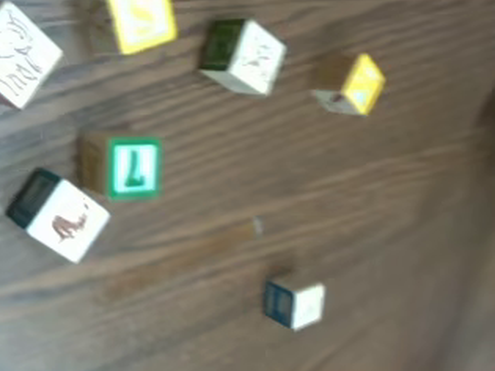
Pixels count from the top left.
(1) Would you mind estimating how wide the yellow-faced cube @ x=349, y=80 is?
A) 0.9 inches
B) 1.8 inches
Solution: B
(2) Would you mind estimating how wide the white picture cube @ x=244, y=51 is?
A) 3.7 inches
B) 1.8 inches
C) 8.0 inches
D) 0.8 inches
Solution: B
(3) What's the range from the camera to the white picture cube @ x=244, y=51?
A) 10.7 inches
B) 5.0 inches
Solution: A
(4) The X-marked cube @ x=3, y=52 or the yellow-faced cube @ x=349, y=80: which one is farther away from the camera?
A) the yellow-faced cube
B) the X-marked cube
Solution: A
